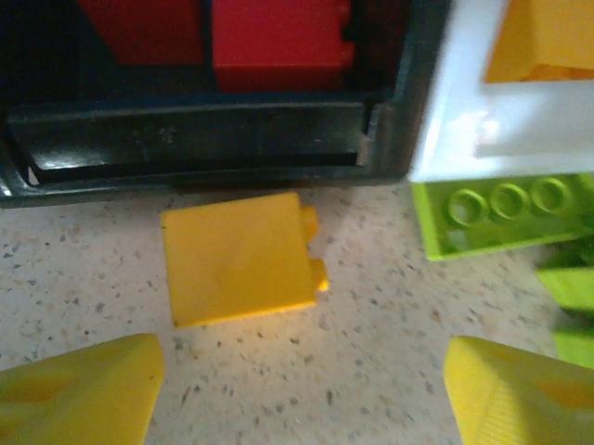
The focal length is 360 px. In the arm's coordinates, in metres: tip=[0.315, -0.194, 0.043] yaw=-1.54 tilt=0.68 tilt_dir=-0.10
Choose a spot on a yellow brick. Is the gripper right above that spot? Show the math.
Yellow brick: at (239, 259)
Where the gripper would land: (292, 340)
Offset right in the picture: about -0.017 m
Offset up in the picture: about 0.024 m
Picture right, in the arm's axes = (cos(yaw), sin(yaw)) = (cos(-1.54), sin(-1.54)) = (0.031, -1.000)
Picture up, in the arm's axes = (-sin(yaw), cos(yaw)) = (1.000, 0.031)
Move = offset right * picture right + offset up * picture up = -0.017 * (0.031, -1.000) + 0.024 * (1.000, 0.031) = (0.023, 0.018) m
Target = tip + move = (0.315, -0.194) + (0.023, 0.018) = (0.338, -0.176) m
Length of the move = sqrt(0.023^2 + 0.018^2) = 0.029 m
Lined up (within 0.02 m)? 0.029 >= 0.02, so no
